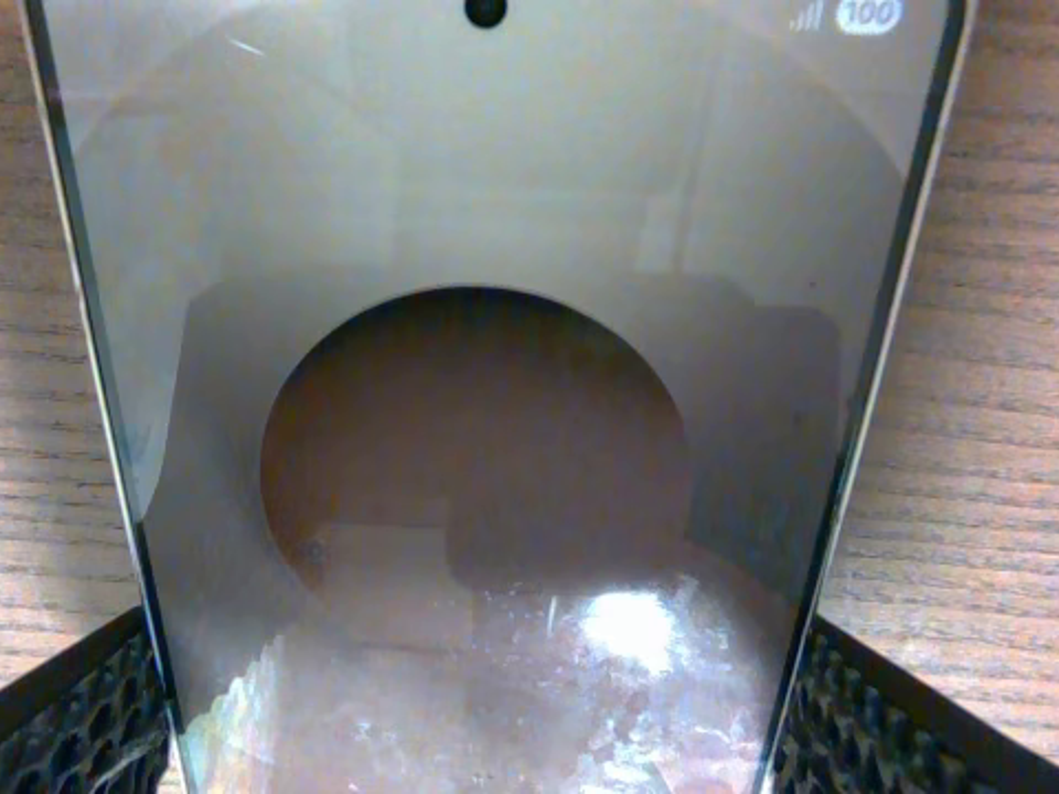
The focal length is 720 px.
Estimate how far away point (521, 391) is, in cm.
7.3
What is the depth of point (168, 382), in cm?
7.4
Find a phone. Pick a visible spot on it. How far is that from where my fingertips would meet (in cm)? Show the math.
Where the fingertips would meet: pixel (471, 651), depth ≈ 9.5 cm
Phone: pixel (488, 239), depth ≈ 6.7 cm
Ahead = object depth − fingertip depth = 6.7 − 9.5 = -2.8 cm
Right of the fingertips ≈ 0.2 cm
Down from the fingertips ≈ -4.8 cm
Distance = √(ahead² + right² + down²) = √((-2.8)² + 0.2² + (-4.8)²) = 5.6 cm
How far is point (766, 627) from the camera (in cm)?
8.5
